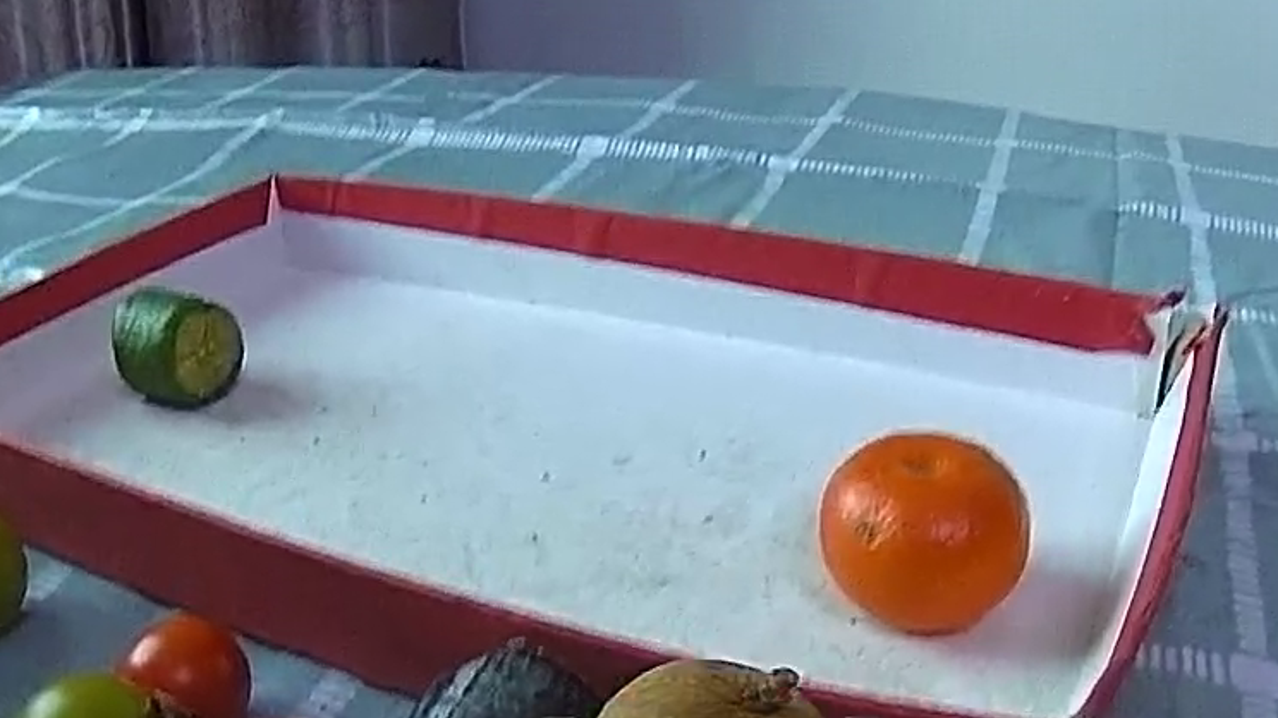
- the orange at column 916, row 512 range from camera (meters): 0.25
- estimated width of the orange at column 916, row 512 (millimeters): 43
